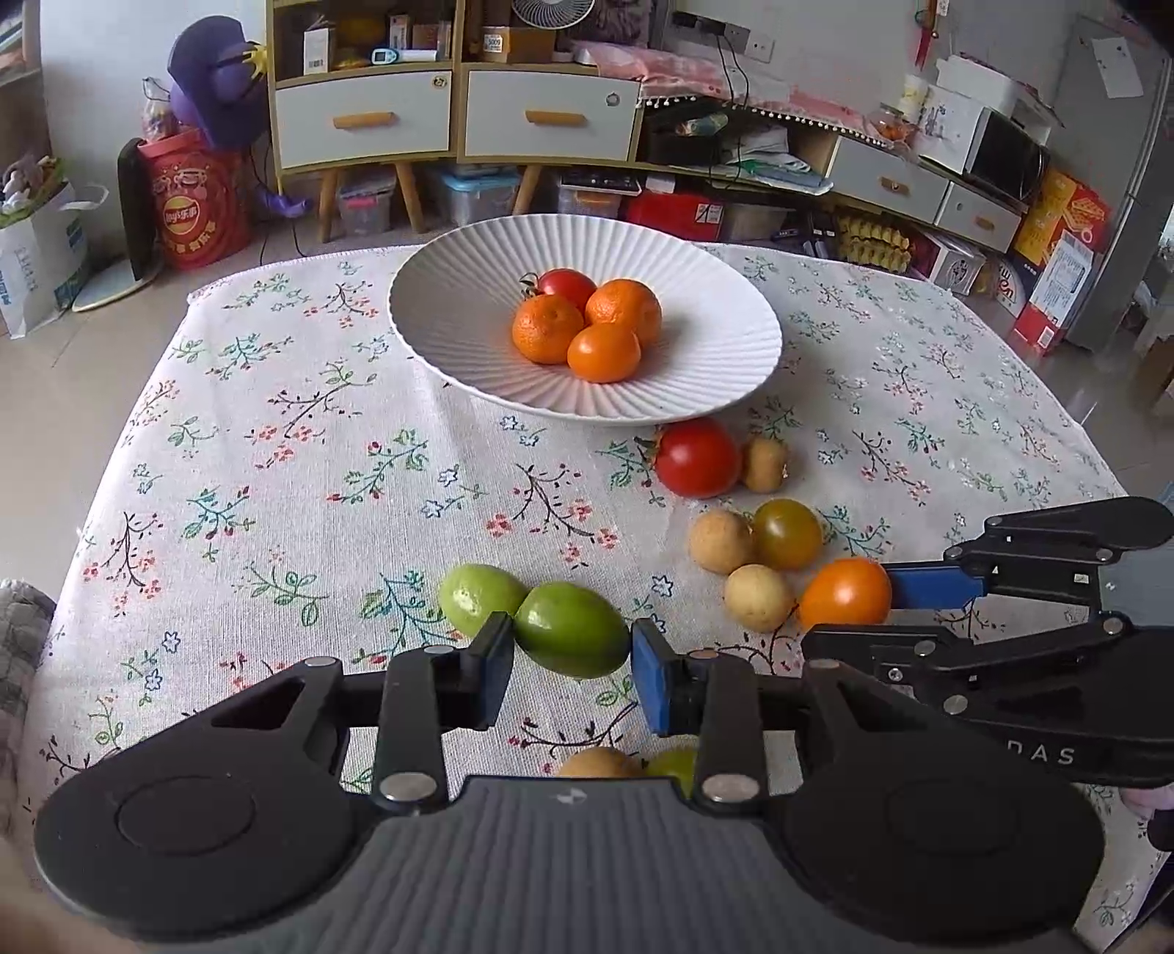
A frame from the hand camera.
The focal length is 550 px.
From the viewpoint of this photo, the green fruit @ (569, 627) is 14.8 cm away.
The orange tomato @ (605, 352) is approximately 3.6 cm in width.
